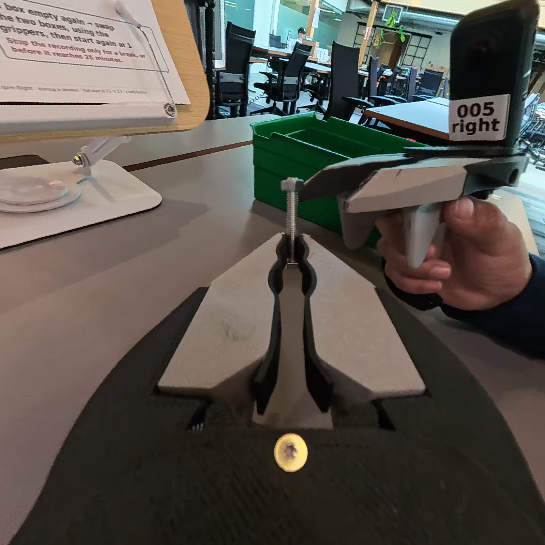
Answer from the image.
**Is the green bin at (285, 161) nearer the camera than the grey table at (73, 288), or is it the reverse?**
The grey table

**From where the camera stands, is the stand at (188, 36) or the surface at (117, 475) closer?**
The surface at (117, 475)

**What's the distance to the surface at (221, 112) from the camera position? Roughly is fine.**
337 cm

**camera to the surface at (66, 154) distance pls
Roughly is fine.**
43 cm

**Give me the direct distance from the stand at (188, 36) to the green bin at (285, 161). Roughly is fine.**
17 cm

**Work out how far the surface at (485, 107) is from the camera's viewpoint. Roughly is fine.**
17 cm

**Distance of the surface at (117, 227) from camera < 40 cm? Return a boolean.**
True

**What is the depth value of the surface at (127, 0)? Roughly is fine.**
25 cm

